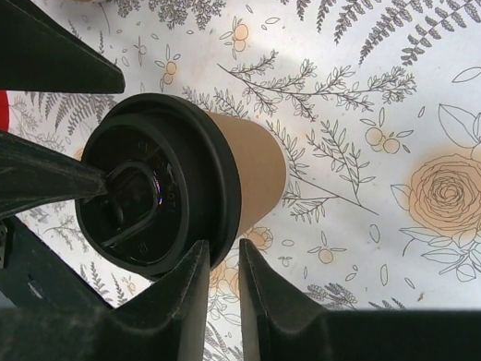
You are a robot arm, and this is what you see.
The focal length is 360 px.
Is the target, the cup at (195, 174), left or right of where the fingers are? Left
From the jaws, how far left or right is the table cloth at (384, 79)? No need to be exact. Right: 8 centimeters
Given the gripper's current pointing direction, how far ahead of the fingertips is the cup at (195, 174)? No need to be exact. 2 centimeters
